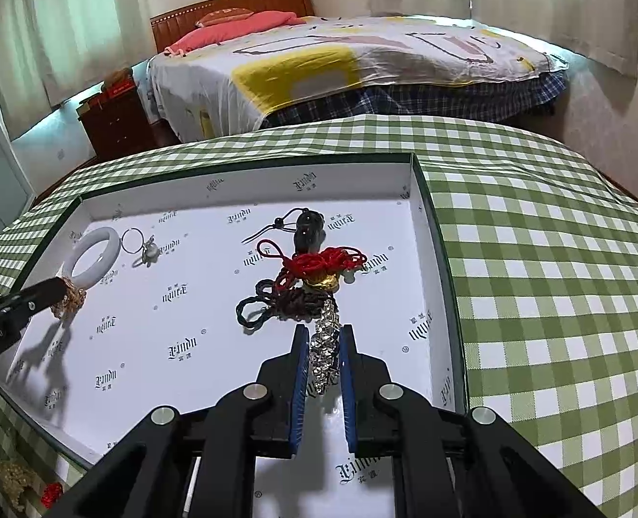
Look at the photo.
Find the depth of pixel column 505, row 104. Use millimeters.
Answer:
Around 734 millimeters.
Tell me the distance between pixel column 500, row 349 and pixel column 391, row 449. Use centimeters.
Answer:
Around 9.7 centimeters.
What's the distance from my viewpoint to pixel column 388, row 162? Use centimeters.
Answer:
Around 19.1 centimeters.
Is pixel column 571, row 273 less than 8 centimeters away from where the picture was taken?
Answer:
No.
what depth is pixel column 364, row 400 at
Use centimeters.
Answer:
Around 7.7 centimeters.
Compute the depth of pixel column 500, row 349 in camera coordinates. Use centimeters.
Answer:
Around 12.6 centimeters.
